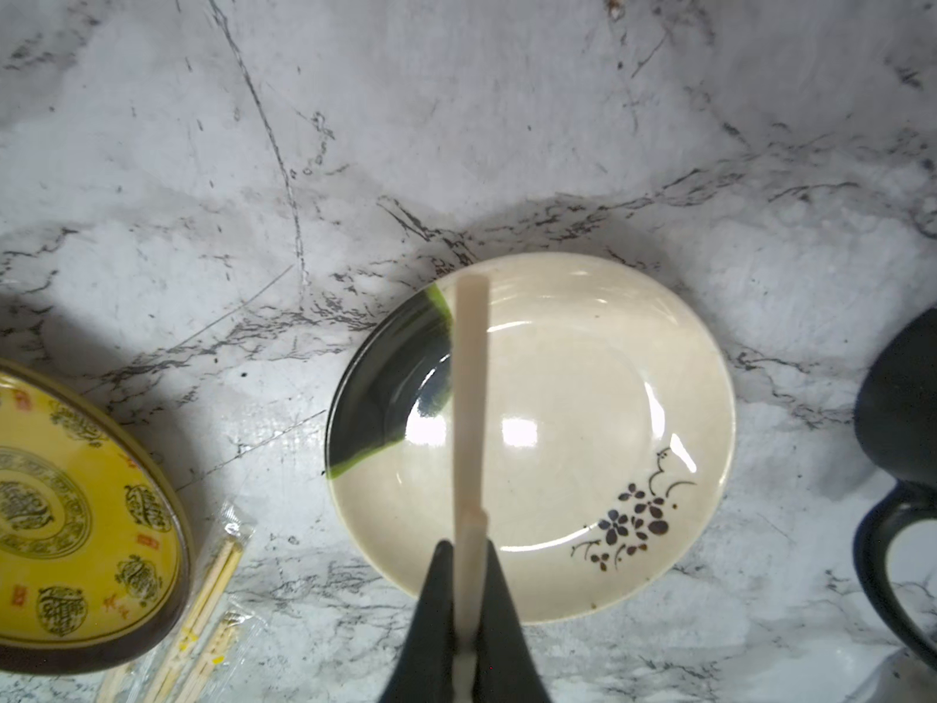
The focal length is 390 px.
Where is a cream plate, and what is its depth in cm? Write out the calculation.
Pixel: (586, 365)
Edge pixels: (338, 386), (725, 480)
Apparent span = √((725 - 338)² + (480 - 386)²) = 398 px
Physical span ≈ 15.0 cm
Distance = focal length · physical span / apparent span = 390 · 15.0 / 398 = 14.7 cm
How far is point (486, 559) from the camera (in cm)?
8.4
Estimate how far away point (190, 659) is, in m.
0.204
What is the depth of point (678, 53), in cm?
12.2
